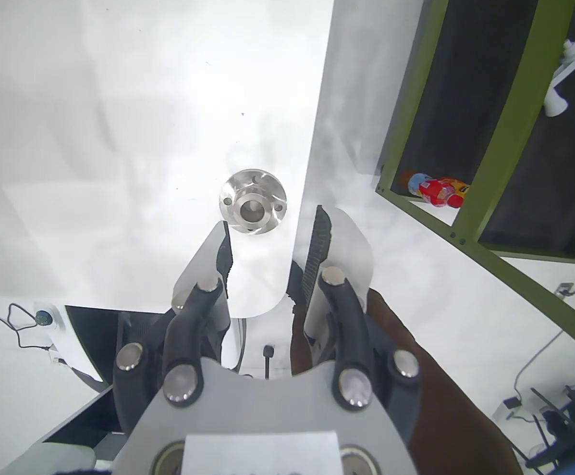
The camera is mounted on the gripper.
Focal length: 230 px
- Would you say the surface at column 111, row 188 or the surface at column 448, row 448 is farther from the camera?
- The surface at column 448, row 448.
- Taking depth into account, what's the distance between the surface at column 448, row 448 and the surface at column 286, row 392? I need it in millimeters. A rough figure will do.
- 527 millimetres.
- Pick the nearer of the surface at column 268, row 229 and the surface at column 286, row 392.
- The surface at column 286, row 392.
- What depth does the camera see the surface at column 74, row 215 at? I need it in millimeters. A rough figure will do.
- 190 millimetres.
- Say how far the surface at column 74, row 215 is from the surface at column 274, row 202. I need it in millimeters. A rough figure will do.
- 181 millimetres.
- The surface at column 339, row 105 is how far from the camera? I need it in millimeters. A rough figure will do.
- 688 millimetres.
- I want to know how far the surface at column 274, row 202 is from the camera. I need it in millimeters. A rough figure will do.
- 186 millimetres.
